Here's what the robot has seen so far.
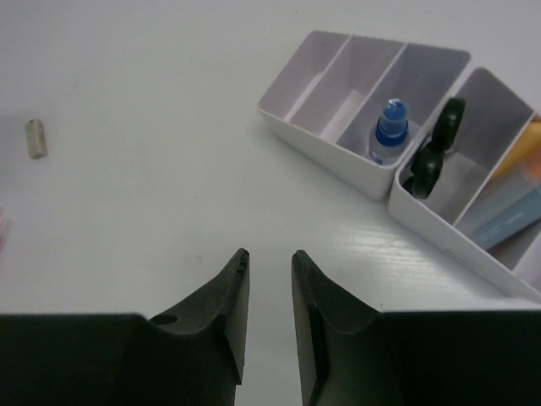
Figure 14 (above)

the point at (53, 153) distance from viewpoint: 456 mm
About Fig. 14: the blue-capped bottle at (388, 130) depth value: 231 mm
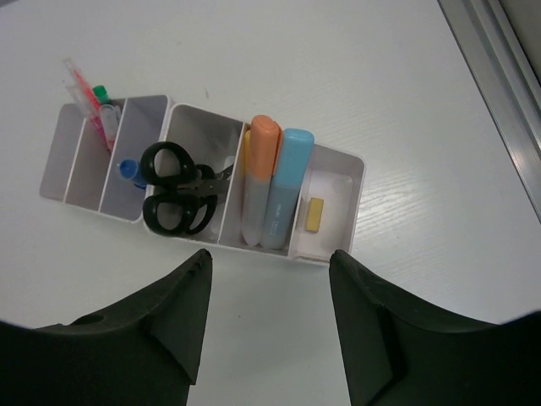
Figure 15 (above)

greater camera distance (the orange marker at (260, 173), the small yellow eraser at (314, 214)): the small yellow eraser
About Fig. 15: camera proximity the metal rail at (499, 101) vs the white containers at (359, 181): the white containers
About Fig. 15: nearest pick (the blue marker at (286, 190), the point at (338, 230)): the blue marker at (286, 190)
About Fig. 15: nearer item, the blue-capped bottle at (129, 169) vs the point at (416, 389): the point at (416, 389)
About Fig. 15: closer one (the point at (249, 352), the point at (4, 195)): the point at (249, 352)
